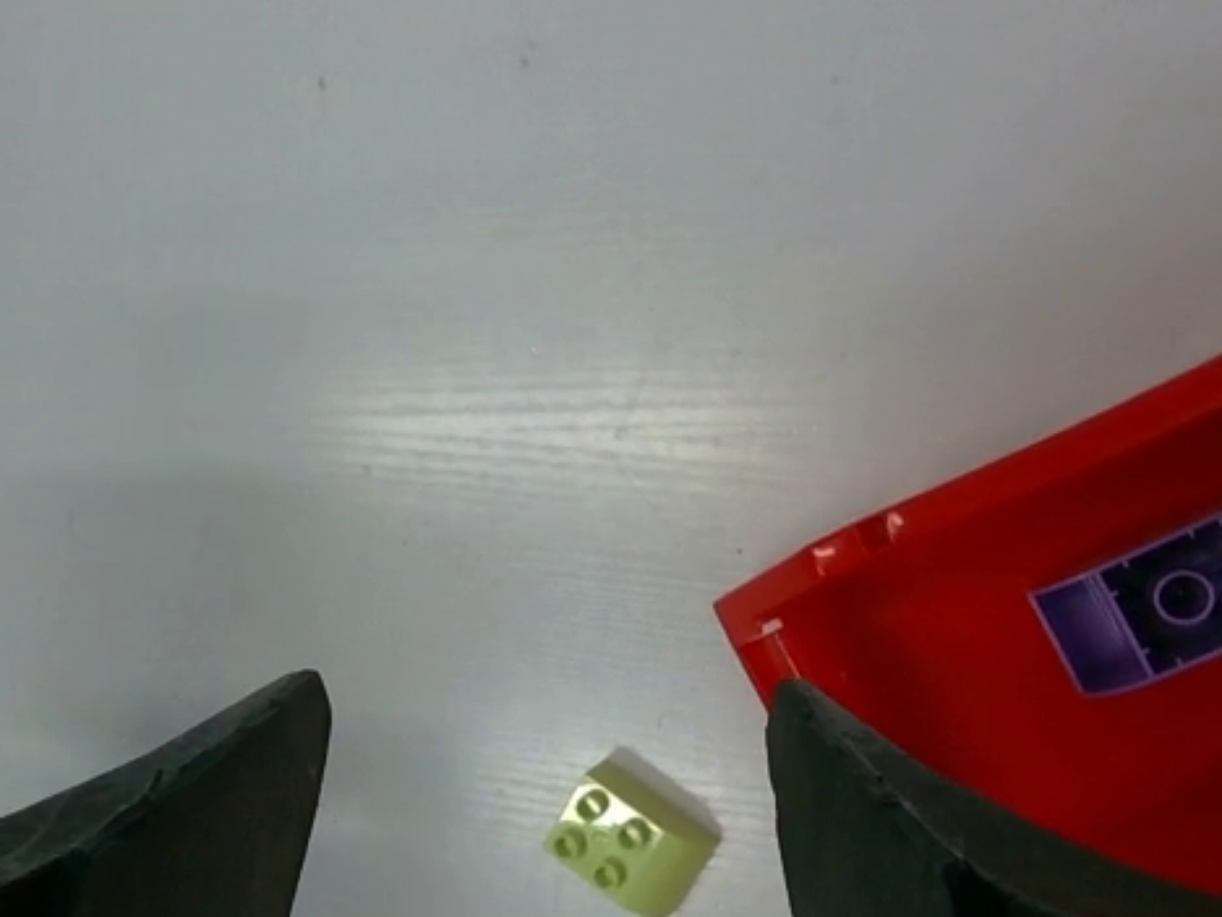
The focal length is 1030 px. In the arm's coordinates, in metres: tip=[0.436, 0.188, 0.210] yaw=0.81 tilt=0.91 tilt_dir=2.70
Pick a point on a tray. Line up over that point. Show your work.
Tray: pixel (1184, 594)
Where the gripper would land: (762, 625)
Error right in the picture ~ 0.102 m
Error up in the picture ~ 0.010 m
Picture right, in the arm's axes = (cos(yaw), sin(yaw)) = (cos(0.81), sin(0.81)) = (0.689, 0.724)
Picture up, in the arm's axes = (-sin(yaw), cos(yaw)) = (-0.724, 0.689)
Move = error right * picture right + error up * picture up = 0.102 * (0.689, 0.724) + 0.010 * (-0.724, 0.689) = (0.063, 0.081) m
Target = tip + move = (0.436, 0.188) + (0.063, 0.081) = (0.499, 0.269) m
Distance to move = sqrt(0.063**2 + 0.081**2) = 0.103 m
Lined up to begin with (within 0.02 m)? 0.103 >= 0.02, so no
